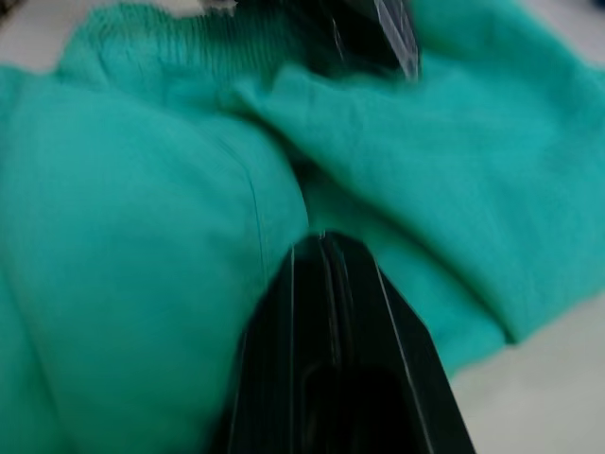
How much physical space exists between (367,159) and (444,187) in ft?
0.067

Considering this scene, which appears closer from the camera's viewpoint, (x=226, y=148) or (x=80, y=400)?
(x=80, y=400)

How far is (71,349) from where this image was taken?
0.221ft

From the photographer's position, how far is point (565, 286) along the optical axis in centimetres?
8.6

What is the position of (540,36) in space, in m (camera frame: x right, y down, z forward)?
(0.077, -0.060, 0.119)

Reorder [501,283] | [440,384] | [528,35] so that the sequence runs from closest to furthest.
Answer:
[440,384] → [501,283] → [528,35]

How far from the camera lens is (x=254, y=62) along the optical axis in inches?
5.00

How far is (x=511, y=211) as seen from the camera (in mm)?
91

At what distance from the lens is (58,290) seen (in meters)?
0.070

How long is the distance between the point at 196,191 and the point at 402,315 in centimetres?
5.3

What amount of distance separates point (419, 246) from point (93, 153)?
79 millimetres

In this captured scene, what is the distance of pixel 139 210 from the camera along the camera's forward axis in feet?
0.262

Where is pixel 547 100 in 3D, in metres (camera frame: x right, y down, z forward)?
(0.078, -0.039, 0.116)

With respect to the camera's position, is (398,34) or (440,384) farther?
(398,34)

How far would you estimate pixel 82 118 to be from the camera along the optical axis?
8.8 cm

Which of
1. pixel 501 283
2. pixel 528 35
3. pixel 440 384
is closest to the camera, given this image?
pixel 440 384

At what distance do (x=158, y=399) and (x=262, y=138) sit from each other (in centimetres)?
6.9

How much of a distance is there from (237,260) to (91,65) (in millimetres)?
90

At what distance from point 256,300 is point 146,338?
0.88 inches

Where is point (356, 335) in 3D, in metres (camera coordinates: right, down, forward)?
(0.009, 0.018, 0.061)

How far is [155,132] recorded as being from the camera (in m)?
0.092

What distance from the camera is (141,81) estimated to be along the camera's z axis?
0.404 ft

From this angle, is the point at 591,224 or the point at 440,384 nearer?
the point at 440,384
